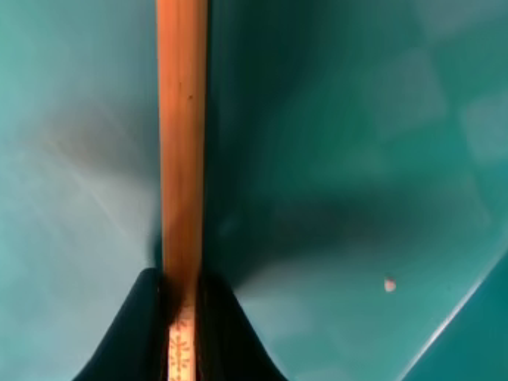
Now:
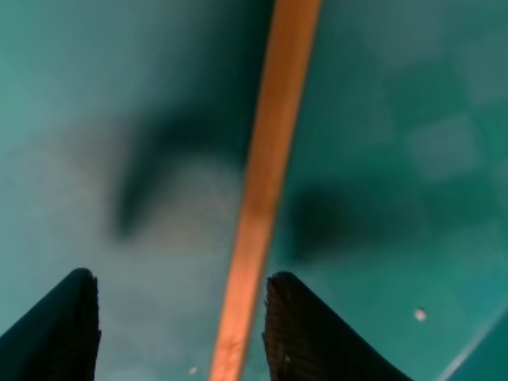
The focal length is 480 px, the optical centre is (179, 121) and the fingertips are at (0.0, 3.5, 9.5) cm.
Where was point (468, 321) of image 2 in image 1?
[447, 285]
